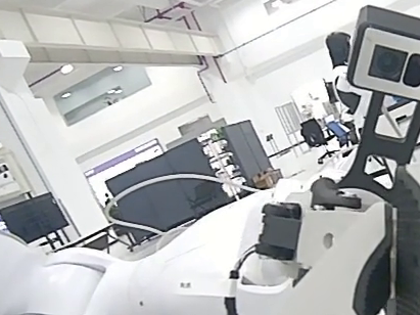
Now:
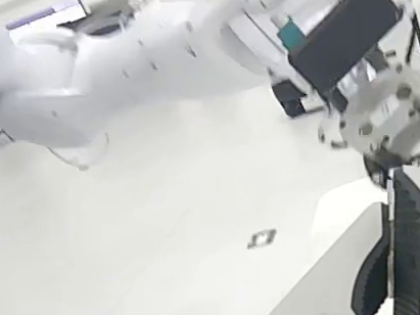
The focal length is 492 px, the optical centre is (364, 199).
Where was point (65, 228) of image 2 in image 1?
out of view
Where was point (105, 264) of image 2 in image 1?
out of view
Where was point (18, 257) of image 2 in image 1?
out of view
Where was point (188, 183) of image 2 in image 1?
hidden
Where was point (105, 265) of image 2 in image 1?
out of view
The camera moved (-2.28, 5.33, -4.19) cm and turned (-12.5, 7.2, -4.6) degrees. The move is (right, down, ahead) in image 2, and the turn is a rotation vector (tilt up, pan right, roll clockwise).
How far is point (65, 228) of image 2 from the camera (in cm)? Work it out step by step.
In image 1: out of view, so can't triangulate
Estimated depth ≈ 325.2 cm
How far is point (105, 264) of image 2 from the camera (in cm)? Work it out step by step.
In image 1: out of view, so can't triangulate
Estimated depth ≈ 257.5 cm
